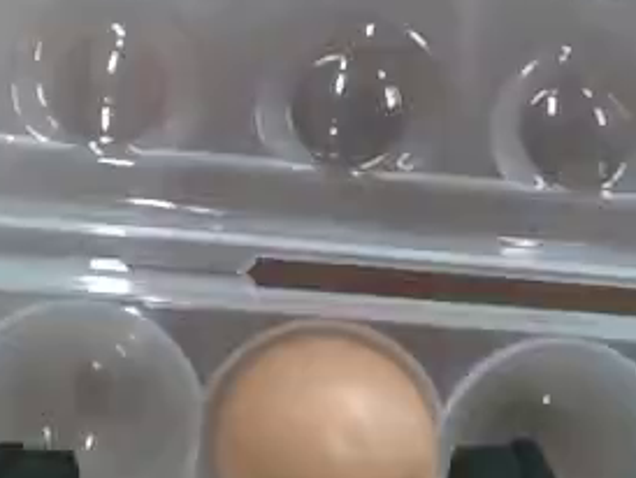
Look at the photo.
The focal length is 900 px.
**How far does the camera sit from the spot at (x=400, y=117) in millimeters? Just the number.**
180

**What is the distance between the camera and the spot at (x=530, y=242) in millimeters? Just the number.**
177

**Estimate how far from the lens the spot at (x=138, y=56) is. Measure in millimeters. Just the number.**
176

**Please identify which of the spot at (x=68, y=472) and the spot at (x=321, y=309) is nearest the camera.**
spot at (x=68, y=472)

